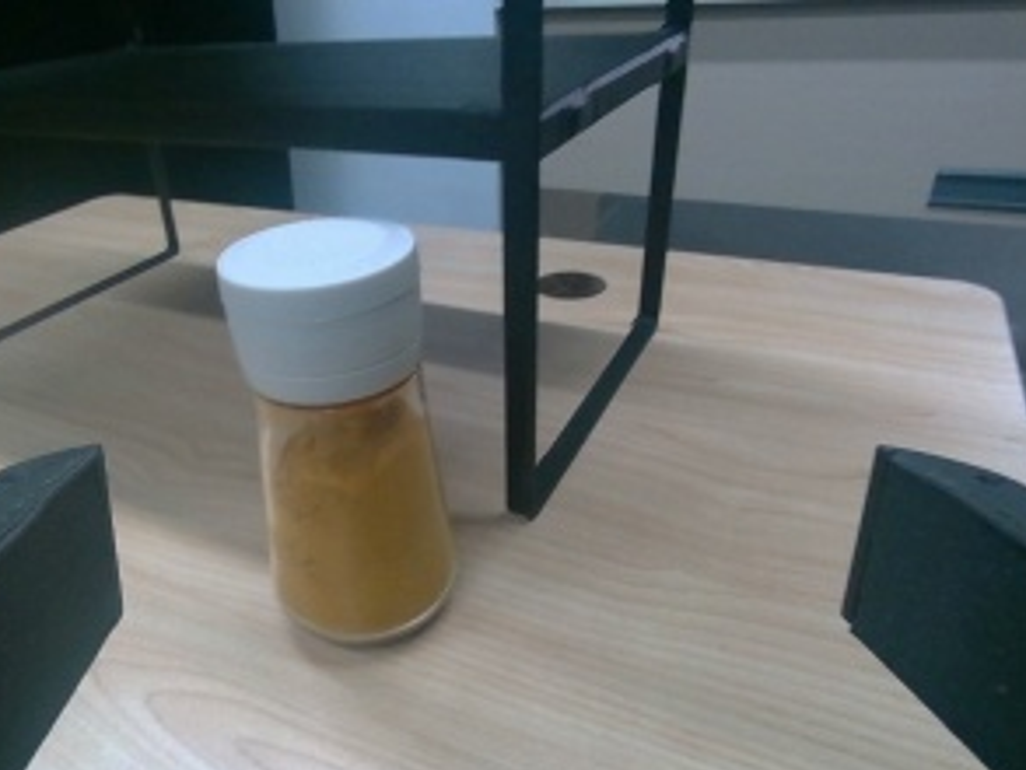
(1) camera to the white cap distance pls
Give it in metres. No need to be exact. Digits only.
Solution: 0.22
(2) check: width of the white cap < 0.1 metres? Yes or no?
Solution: Yes
